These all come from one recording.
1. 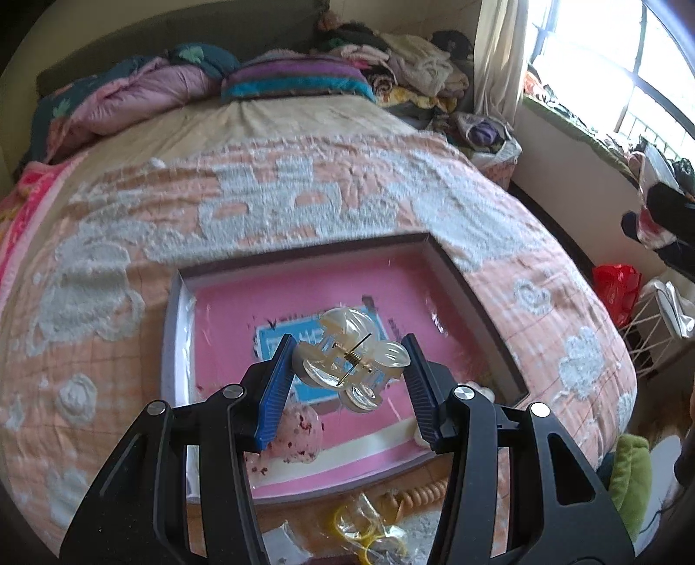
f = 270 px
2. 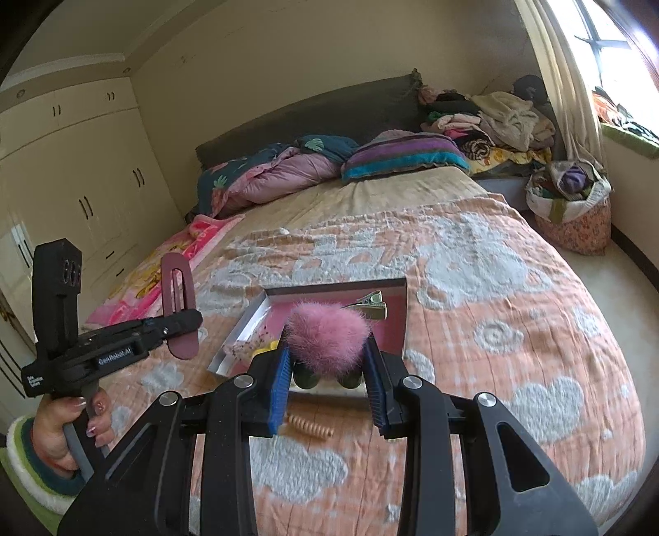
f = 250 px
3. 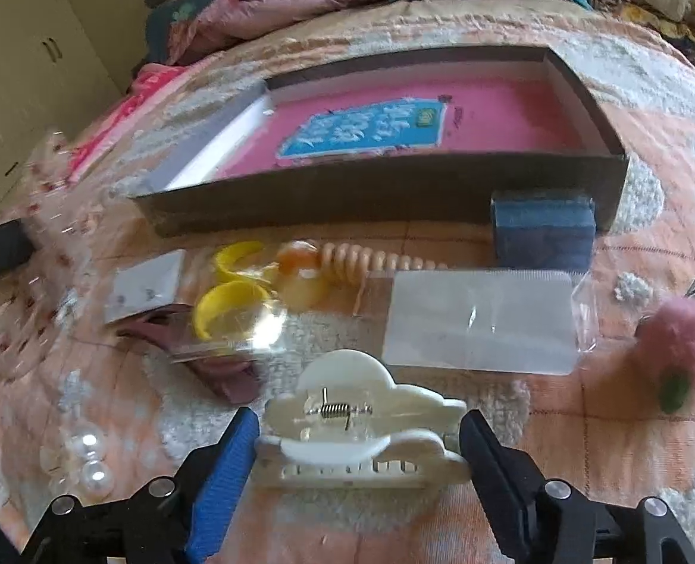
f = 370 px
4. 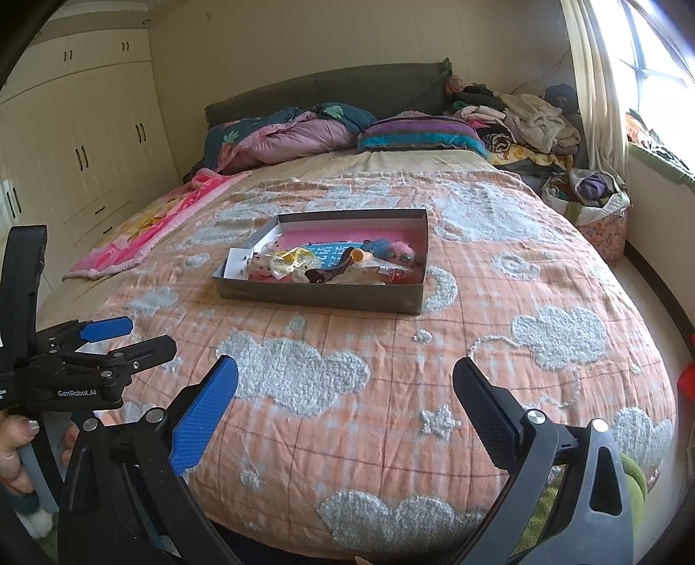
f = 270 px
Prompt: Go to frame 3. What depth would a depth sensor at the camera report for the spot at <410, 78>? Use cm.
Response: ~31.2 centimetres

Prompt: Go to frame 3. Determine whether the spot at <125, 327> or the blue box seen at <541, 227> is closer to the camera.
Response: The blue box seen at <541, 227>

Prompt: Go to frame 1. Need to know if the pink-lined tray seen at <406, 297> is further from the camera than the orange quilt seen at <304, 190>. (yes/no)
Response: No

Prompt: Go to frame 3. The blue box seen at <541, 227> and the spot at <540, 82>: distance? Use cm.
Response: ~23.2 centimetres

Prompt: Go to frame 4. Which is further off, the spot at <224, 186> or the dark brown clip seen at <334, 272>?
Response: The spot at <224, 186>

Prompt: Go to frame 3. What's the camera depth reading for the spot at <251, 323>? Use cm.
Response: ~14.5 centimetres

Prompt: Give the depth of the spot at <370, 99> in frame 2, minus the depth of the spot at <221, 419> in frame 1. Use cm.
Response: 158.1 centimetres

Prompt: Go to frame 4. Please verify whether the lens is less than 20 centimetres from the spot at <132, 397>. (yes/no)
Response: No

